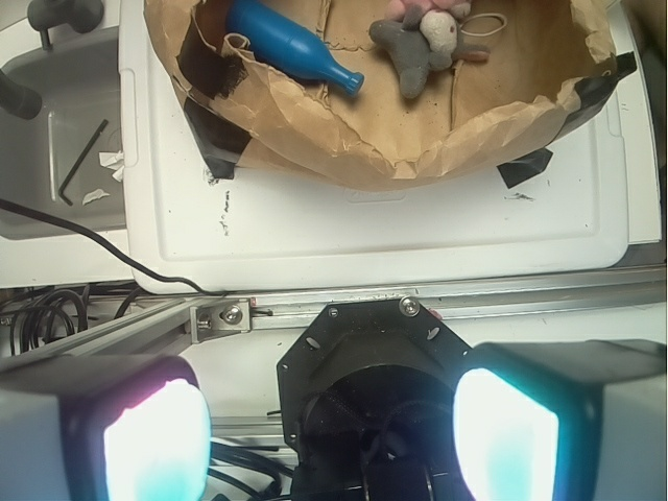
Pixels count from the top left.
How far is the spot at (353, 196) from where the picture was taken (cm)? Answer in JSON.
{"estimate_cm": 28.6}
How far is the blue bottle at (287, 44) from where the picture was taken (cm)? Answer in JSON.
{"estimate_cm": 24.9}
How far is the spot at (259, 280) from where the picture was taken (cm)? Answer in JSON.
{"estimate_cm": 30.0}
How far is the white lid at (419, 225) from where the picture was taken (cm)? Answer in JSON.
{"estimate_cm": 28.2}
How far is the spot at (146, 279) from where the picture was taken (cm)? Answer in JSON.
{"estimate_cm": 31.3}
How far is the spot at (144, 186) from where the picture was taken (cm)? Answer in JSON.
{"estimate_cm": 30.8}
